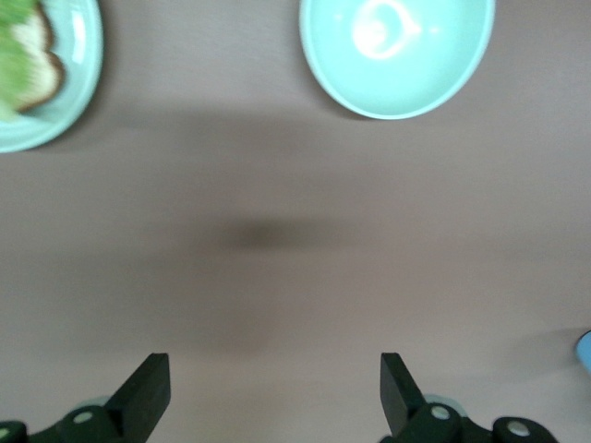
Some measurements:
Range to the spot at <123, 44>, in inches?
Maybe 11.2 inches.
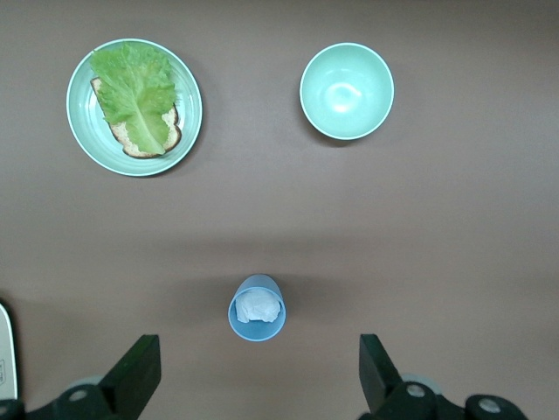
Range to the spot at <500, 96>, in inches?
Maybe 21.2 inches.
